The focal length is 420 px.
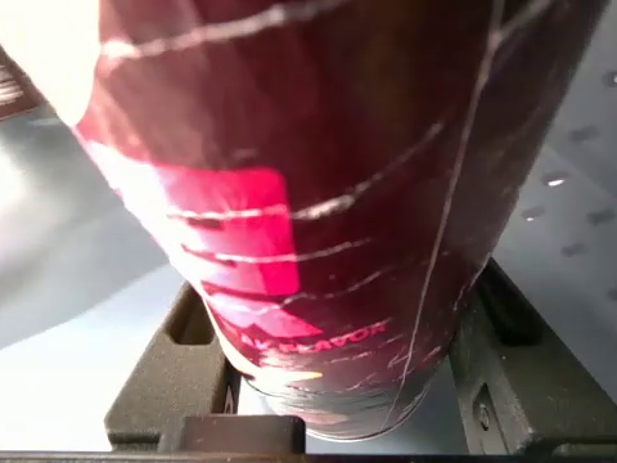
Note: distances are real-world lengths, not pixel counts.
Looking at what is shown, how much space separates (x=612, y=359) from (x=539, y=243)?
62mm

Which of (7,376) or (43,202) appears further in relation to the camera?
(43,202)

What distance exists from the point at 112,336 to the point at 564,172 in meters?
0.229

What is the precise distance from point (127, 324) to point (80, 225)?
3.28 inches

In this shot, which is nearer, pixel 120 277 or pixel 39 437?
pixel 39 437

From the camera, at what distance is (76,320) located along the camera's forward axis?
0.225 metres

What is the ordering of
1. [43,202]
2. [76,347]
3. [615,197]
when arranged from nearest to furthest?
[615,197] < [76,347] < [43,202]

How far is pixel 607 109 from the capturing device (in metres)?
0.152

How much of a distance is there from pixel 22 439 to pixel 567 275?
264 millimetres

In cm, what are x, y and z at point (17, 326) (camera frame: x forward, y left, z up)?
(22.5, 15.5, -5.1)

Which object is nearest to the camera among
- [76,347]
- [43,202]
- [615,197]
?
[615,197]

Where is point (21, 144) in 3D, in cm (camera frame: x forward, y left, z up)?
(31.4, 21.5, 6.5)

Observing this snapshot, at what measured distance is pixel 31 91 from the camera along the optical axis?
11.81 inches

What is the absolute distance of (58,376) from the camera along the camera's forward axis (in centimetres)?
20.7

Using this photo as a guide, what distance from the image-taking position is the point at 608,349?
19.4 cm

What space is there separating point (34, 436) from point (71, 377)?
1.09 inches

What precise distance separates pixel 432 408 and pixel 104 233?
0.210m

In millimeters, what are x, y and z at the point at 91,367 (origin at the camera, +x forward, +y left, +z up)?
(208, 107, -67)

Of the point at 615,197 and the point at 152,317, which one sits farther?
the point at 152,317

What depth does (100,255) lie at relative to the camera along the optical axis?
0.818 feet

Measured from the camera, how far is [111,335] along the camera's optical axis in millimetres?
218

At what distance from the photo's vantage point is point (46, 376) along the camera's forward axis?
0.680 ft

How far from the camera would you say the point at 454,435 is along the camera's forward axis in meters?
0.184
